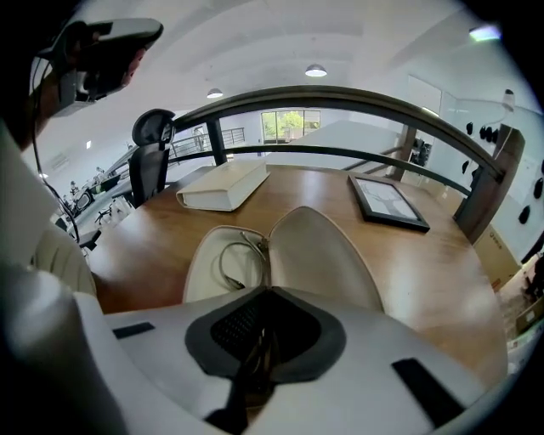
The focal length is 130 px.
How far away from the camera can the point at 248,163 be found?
0.35 meters

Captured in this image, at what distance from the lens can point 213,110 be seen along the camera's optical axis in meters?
0.43

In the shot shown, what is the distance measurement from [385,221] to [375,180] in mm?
205

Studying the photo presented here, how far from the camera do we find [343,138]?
143.1 cm

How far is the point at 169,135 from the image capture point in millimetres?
444

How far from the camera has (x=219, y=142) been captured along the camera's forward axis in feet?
1.82

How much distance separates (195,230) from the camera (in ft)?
0.70

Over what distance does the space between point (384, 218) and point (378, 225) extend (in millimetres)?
17

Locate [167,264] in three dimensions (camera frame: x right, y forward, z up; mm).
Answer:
(-160, 160, -67)

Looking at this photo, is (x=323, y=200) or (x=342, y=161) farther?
(x=342, y=161)

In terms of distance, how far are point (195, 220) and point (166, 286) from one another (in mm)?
137

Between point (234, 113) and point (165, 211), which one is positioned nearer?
point (165, 211)

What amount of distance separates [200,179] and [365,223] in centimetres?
37.5

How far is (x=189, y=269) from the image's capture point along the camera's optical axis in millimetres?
149

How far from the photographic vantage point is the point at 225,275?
142mm

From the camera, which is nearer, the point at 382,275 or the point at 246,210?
the point at 382,275

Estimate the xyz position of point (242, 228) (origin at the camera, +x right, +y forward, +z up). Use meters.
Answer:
(-0.044, 0.190, -0.011)
